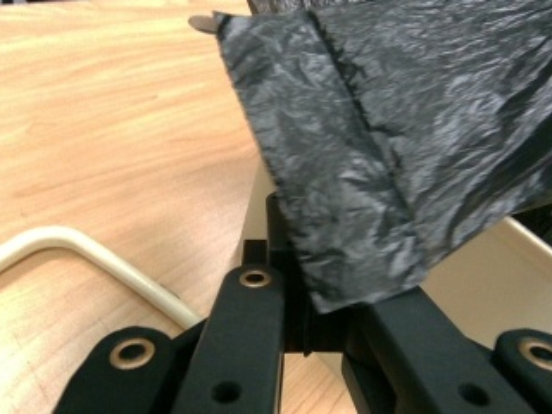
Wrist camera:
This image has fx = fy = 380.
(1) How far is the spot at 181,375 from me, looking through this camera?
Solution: Roughly 59 millimeters
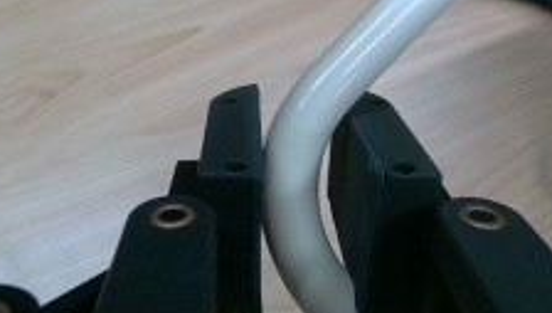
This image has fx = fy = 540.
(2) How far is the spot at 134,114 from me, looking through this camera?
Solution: Roughly 273 millimeters
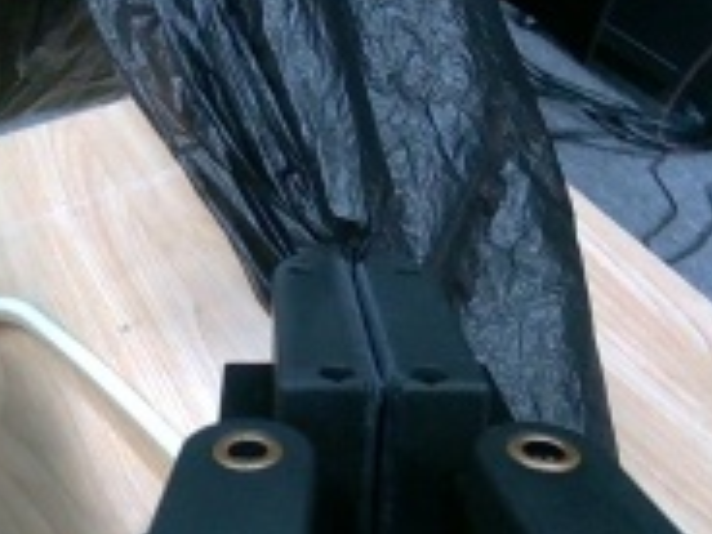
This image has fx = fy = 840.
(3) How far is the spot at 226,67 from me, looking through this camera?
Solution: Roughly 138 millimeters
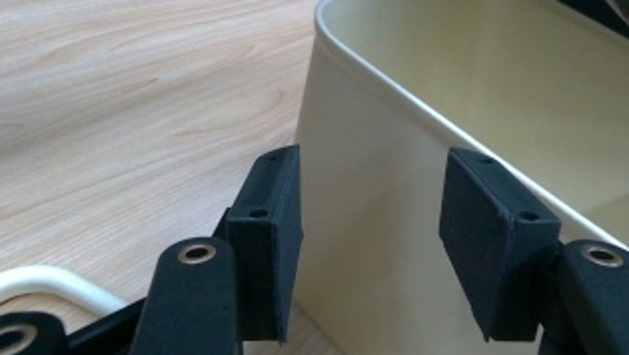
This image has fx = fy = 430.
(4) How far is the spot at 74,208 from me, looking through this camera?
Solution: Roughly 236 millimeters
